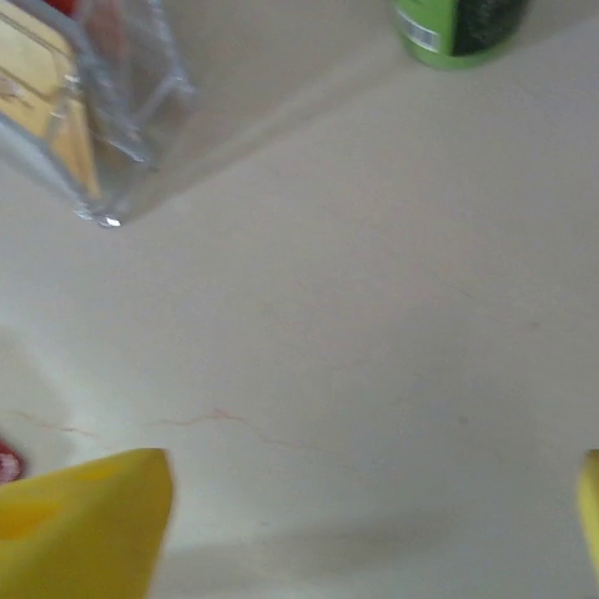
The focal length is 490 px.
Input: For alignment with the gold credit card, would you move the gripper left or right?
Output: left
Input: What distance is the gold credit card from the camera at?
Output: 15.0 cm
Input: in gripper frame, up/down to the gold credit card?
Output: up 7.0 cm
